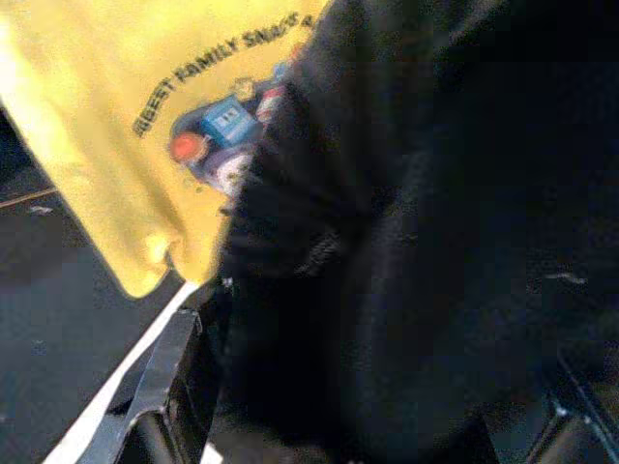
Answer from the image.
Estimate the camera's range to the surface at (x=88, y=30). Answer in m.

0.276 meters.

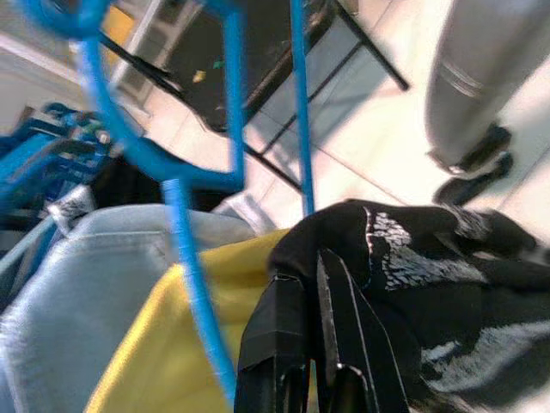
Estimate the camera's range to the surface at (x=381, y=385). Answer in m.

0.065 meters.

